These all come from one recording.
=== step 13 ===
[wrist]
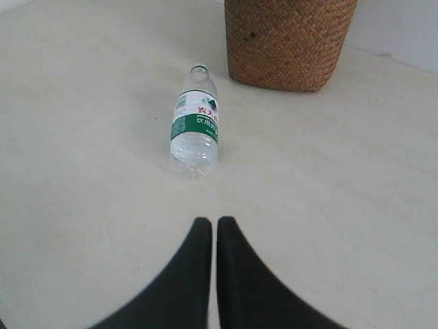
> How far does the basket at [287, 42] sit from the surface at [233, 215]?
26.5 centimeters.
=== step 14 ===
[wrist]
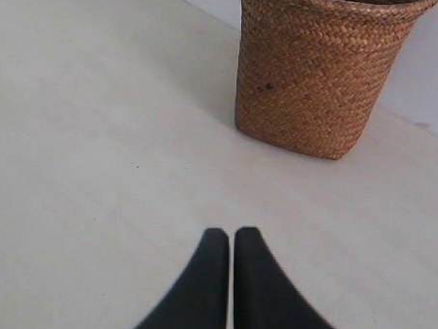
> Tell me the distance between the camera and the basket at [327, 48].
52.7 centimeters.
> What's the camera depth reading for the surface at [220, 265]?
9.7 centimeters.
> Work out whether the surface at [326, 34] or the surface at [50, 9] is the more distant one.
The surface at [50, 9].
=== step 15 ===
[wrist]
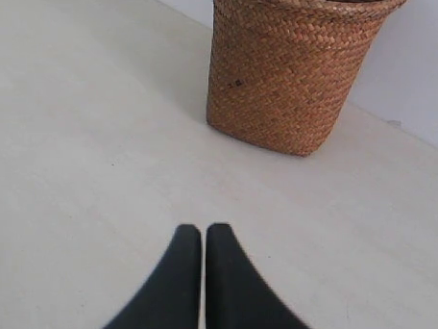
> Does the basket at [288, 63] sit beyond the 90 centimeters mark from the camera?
No.
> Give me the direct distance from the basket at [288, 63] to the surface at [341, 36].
6.6 centimeters.
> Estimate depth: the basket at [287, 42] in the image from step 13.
49.4 centimeters.
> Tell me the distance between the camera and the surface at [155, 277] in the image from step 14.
50.7 centimeters.
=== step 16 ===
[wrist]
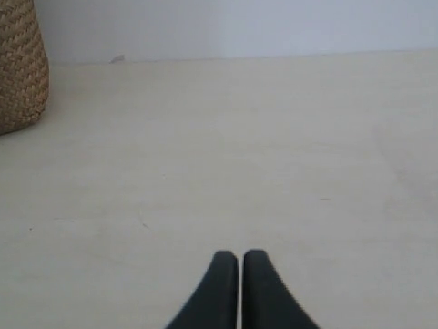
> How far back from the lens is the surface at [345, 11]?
60.0 centimeters.
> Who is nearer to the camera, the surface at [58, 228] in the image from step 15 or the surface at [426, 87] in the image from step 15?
The surface at [58, 228] in the image from step 15.
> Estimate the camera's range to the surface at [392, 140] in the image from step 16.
44.9 centimeters.
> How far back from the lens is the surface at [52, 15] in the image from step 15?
89.3 centimeters.
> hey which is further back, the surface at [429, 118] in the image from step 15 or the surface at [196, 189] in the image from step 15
The surface at [429, 118] in the image from step 15.
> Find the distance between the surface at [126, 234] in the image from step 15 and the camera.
53.9 centimeters.
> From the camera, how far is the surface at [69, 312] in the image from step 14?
47.2 centimeters.
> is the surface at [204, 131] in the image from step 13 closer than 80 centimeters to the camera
Yes.
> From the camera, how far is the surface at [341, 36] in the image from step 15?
53.3 centimeters.
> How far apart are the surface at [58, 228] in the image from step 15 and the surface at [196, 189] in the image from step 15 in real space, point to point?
17.0 centimeters.
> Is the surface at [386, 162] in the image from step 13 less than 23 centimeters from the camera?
No.
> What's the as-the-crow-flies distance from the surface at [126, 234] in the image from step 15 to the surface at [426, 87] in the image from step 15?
46.7 centimeters.
